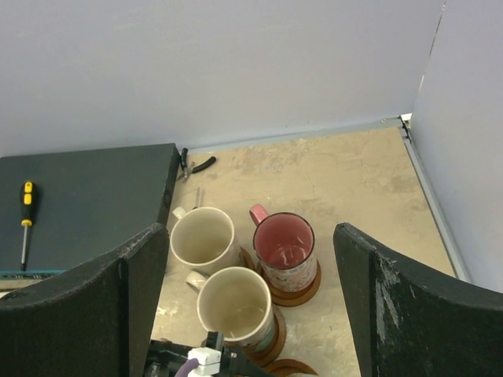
Operator: If a laser dot intended for the purple-lined mug at 284,237 fell on the cream mug at 203,236, would the dot be off to the right or left of where it should be?
(a) left (b) right
Robot: a
Operator: Which direction, as seen by the camera, would carry the cream mug at 203,236 toward the purple-lined mug at 284,237 rather than away from it: left or right?
(a) right (b) left
Robot: a
